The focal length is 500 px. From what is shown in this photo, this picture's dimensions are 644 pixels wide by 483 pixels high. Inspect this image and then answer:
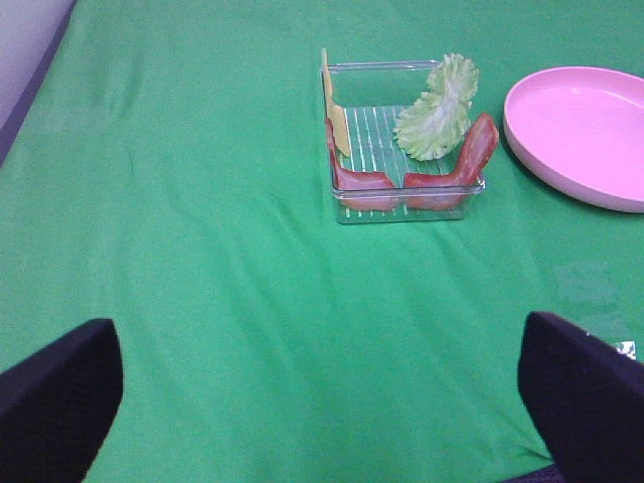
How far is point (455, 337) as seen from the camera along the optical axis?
0.390 m

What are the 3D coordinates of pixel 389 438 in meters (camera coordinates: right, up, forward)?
(0.048, -0.149, 0.341)

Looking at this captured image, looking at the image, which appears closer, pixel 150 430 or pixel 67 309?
pixel 150 430

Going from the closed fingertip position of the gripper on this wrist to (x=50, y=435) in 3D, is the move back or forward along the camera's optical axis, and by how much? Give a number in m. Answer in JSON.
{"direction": "back", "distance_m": 0.030}

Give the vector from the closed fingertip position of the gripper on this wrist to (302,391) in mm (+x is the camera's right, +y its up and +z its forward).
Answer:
(-13, -93, 240)

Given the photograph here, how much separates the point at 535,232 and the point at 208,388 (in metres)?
0.314

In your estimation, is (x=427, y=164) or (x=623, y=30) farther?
(x=623, y=30)

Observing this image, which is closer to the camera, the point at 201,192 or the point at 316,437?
the point at 316,437

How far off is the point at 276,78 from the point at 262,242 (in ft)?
0.814

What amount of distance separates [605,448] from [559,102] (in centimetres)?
55.5

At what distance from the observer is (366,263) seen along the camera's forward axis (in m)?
0.433

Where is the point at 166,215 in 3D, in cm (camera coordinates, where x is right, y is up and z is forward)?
(-14.4, 0.3, 46.6)

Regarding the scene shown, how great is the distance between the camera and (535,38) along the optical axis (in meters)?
0.666

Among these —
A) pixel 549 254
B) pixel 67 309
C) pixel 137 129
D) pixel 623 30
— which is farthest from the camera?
pixel 623 30

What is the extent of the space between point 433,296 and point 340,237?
0.316 feet

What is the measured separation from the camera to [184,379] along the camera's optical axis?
0.366 meters

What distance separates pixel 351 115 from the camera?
1.847 ft

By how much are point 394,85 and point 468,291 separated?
0.860 feet

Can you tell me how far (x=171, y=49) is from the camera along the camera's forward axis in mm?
643

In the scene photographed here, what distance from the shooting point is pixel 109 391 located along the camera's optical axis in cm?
11.3

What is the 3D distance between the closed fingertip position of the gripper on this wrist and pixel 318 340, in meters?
0.273

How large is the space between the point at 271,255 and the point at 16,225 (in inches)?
9.25

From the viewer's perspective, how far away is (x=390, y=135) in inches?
21.30

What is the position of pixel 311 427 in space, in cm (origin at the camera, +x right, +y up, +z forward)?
(-0.6, -14.3, 34.5)

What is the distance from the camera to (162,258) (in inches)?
17.13

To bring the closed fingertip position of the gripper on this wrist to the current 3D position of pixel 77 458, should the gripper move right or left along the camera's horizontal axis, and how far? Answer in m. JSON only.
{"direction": "left", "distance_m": 0.049}

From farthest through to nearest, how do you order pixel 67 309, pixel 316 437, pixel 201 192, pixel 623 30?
pixel 623 30
pixel 201 192
pixel 67 309
pixel 316 437
